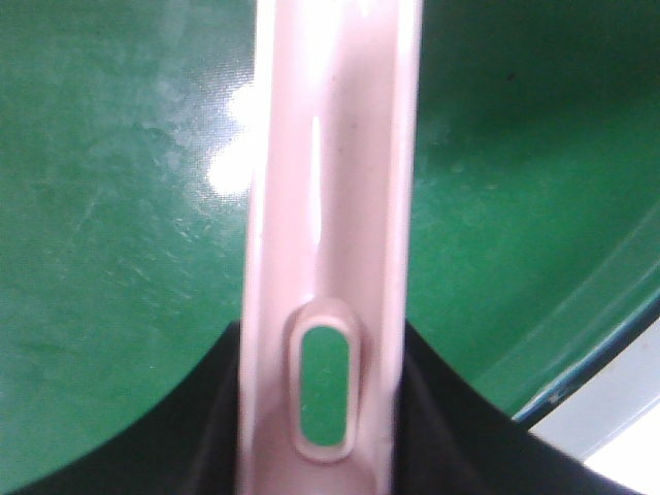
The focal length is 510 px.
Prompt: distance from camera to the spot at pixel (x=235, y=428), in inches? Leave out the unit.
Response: 2.9

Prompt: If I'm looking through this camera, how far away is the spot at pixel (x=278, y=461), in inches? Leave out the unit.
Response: 3.8

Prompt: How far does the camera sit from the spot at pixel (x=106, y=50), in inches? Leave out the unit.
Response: 8.0

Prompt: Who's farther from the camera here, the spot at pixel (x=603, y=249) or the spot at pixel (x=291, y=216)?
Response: spot at pixel (x=603, y=249)

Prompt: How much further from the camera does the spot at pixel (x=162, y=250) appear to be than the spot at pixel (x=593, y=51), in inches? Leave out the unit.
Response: 2.6

